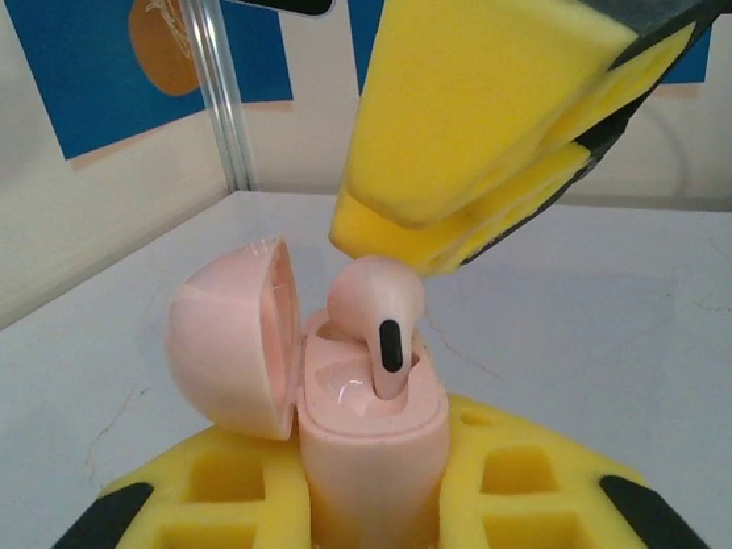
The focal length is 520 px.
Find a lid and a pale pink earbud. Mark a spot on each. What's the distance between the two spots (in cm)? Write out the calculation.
Lid: at (233, 315), depth: about 6.7 cm
Pale pink earbud: at (377, 295), depth: about 7.3 cm
Difference across the image: about 1.9 cm
Depth difference = 7.3 - 6.7 = 0.6 cm
Distance = sqrt(difference across the image^2 + depth difference^2) = sqrt(1.9^2 + 0.6^2) = 2.0 cm
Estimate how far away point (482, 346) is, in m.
0.396
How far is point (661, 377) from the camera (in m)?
0.342
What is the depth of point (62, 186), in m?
0.599
